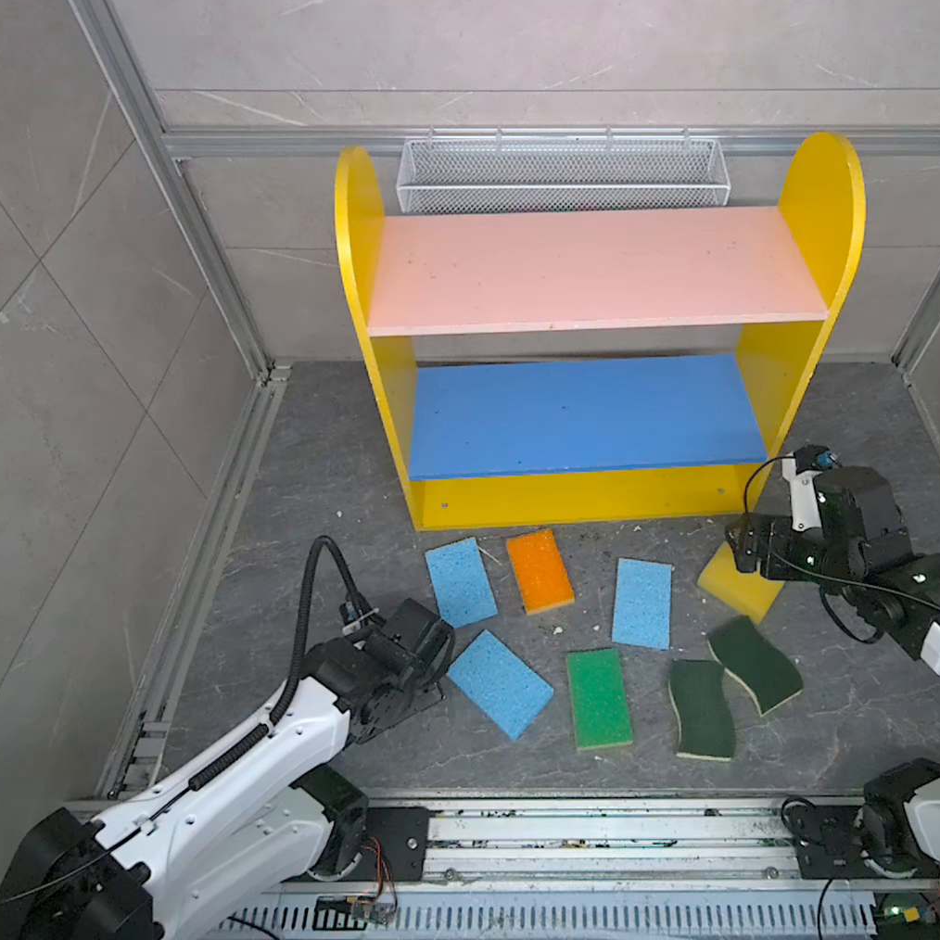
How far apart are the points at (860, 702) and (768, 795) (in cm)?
16.8
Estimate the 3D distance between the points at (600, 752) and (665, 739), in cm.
8.1
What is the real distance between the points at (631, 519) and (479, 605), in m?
0.262
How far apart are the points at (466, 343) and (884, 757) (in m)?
0.896
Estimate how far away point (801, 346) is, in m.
0.759
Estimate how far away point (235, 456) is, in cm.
115.8
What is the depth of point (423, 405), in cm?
98.3
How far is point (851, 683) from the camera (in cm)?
86.9
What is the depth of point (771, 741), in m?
0.824
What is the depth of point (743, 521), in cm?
74.0
